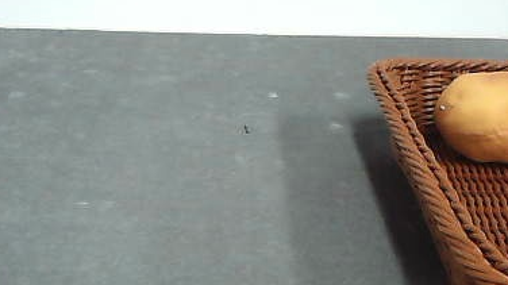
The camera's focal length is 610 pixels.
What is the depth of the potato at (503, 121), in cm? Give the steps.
Actual span: about 6.1 cm
Endpoints: (503, 72), (503, 162)
Span in the image = 162 - 72 = 90 px
Depth = focal length * actual span / span in the image = 610 * 6.1 / 90 = 41.3 cm
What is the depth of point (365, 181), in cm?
42.3
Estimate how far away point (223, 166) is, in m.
0.437
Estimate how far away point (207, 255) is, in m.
0.348
